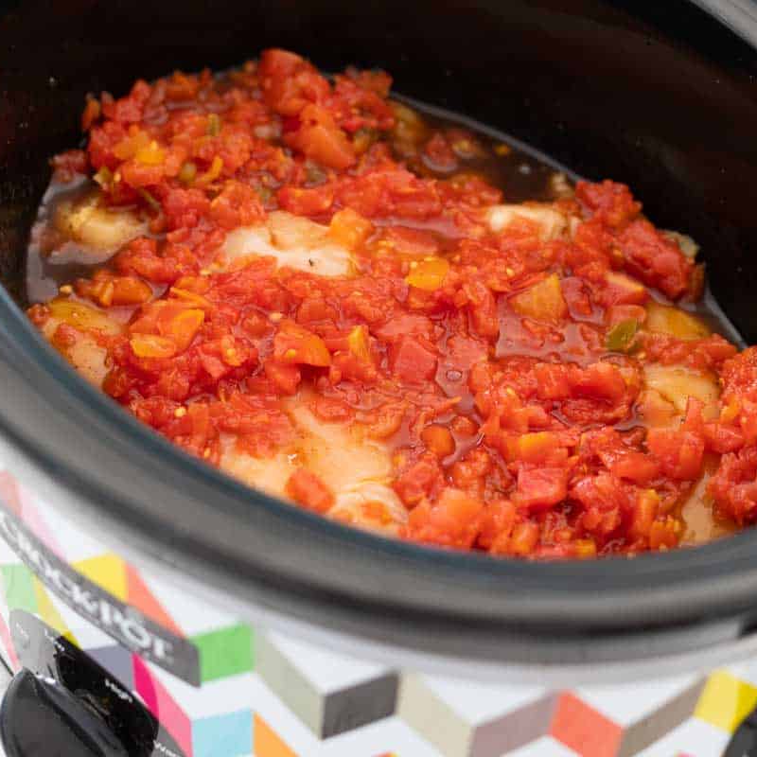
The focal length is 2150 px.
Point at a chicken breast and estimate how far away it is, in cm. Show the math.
Pixel: (329, 465)
Edges: (223, 439), (405, 507)
Size in pixels = √((405 − 223)² + (507 − 439)²) = 194 px
Actual size ≈ 5.5 cm
Depth = focal length × actual size / size in pixels = 2150 × 5.5 / 194 = 61.0 cm
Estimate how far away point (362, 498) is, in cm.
59.9
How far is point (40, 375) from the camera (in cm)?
51.2
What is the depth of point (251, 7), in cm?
72.8
